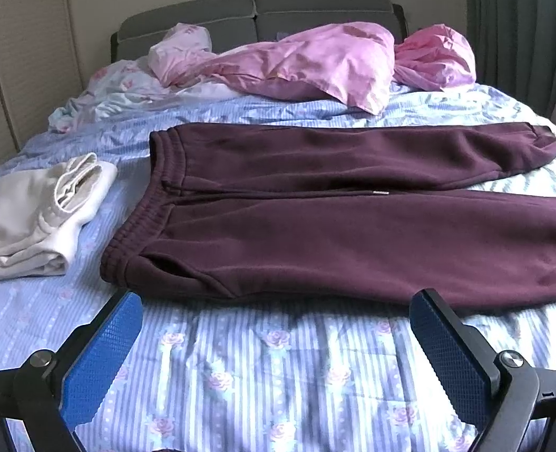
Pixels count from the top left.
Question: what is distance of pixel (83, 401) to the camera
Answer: Approximately 6.8cm.

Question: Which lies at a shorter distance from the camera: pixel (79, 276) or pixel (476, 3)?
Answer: It looks like pixel (79, 276) is nearer.

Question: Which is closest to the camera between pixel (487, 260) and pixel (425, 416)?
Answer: Pixel (425, 416), by the look of it.

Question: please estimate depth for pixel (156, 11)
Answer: 162.3cm or so.

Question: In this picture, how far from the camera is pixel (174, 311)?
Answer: That's 31.7cm.

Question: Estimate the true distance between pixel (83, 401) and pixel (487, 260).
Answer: I get 39.1cm.

